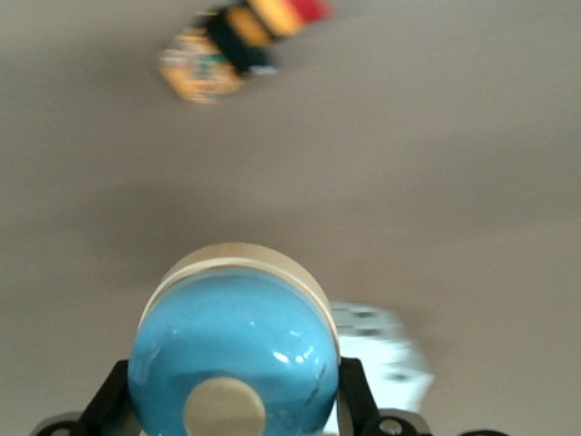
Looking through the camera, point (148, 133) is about 26.3 centimetres away.
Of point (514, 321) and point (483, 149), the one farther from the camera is point (514, 321).
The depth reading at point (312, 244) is 29.8 centimetres.
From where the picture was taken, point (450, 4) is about 24.5 centimetres away.
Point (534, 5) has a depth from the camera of 24.8 centimetres.
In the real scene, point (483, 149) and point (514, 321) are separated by 12.6 centimetres, point to point.
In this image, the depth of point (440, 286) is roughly 31.6 centimetres.
